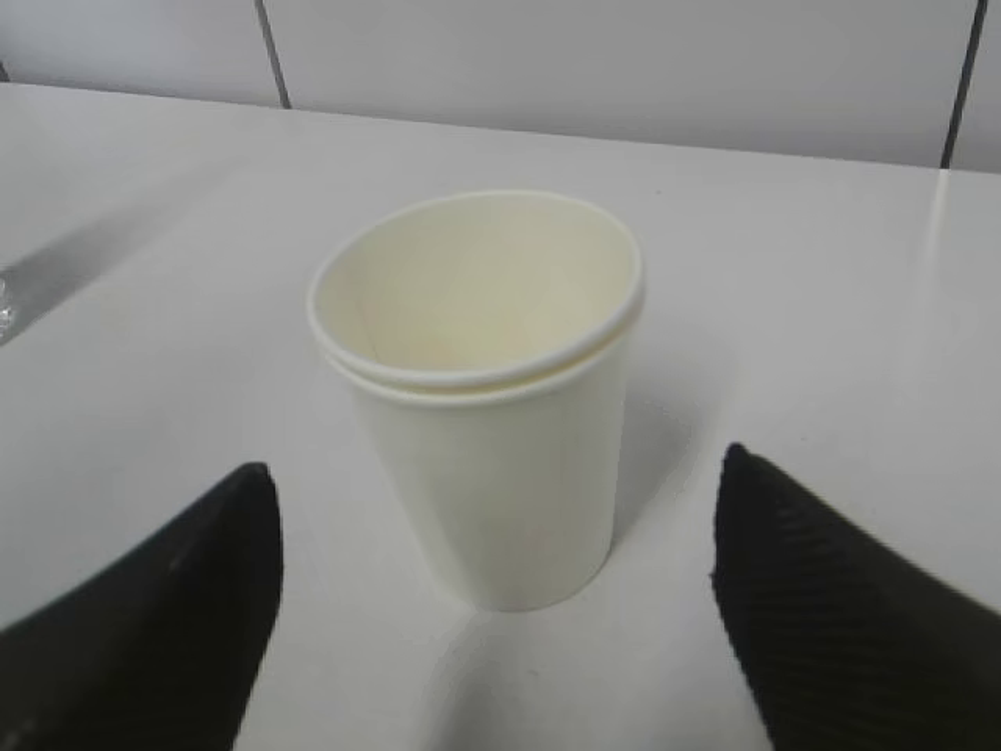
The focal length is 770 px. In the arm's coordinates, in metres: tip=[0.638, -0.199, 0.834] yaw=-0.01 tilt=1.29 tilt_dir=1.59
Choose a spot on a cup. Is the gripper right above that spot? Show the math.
Cup: at (480, 393)
Where the gripper would land: (525, 733)
Error right in the image ≈ -0.002 m
Error up in the image ≈ 0.028 m
Image right, in the arm's axes = (cos(yaw), sin(yaw)) = (cos(-0.01), sin(-0.01)) = (1.000, -0.010)
Image up, in the arm's axes = (-sin(yaw), cos(yaw)) = (0.010, 1.000)
Move = error right × image right + error up × image up = -0.002 × (1.000, -0.010) + 0.028 × (0.010, 1.000) = (-0.002, 0.028) m
Target = tip + move = (0.638, -0.199) + (-0.002, 0.028) = (0.636, -0.171) m
Length of the move = √((-0.002)² + 0.028²) = 0.028 m
Lined up (within 0.02 m)? 0.028 ≥ 0.02, so no
